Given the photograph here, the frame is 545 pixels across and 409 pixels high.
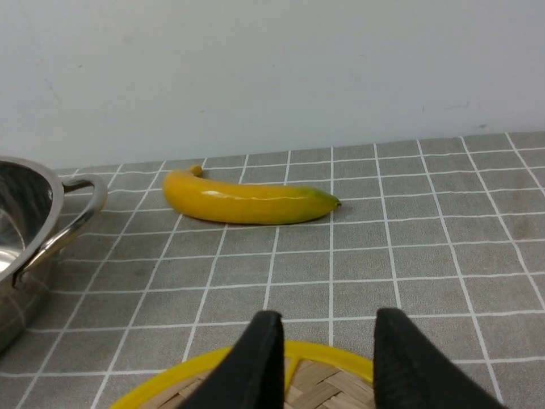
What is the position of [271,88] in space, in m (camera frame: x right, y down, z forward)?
(-0.001, -0.118, 0.527)

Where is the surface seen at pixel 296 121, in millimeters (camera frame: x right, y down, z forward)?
(26, -87, 545)

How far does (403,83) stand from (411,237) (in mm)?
184

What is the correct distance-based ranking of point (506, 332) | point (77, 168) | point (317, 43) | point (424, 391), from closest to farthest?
1. point (424, 391)
2. point (506, 332)
3. point (317, 43)
4. point (77, 168)

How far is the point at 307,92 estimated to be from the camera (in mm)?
525

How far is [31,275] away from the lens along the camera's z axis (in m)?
0.35

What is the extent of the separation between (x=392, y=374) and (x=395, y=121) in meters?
0.47

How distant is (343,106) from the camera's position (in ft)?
1.74

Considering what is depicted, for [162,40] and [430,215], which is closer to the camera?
[430,215]

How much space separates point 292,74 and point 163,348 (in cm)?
29.8

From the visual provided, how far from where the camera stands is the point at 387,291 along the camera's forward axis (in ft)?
1.16

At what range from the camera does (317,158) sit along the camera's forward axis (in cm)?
53.6

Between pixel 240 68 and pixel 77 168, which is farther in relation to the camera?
pixel 77 168

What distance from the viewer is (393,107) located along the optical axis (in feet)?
1.72

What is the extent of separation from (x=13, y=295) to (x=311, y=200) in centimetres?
22.4

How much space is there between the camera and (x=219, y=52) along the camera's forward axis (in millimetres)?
512

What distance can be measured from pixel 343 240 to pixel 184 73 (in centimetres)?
24.7

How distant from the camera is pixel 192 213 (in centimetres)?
46.3

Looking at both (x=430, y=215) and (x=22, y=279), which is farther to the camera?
(x=430, y=215)

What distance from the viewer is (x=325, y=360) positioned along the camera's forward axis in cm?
29.2

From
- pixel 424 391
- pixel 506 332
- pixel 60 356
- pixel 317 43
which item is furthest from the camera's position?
pixel 317 43

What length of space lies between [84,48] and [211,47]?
0.12 metres

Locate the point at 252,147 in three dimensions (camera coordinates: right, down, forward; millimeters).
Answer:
(-22, -62, 569)
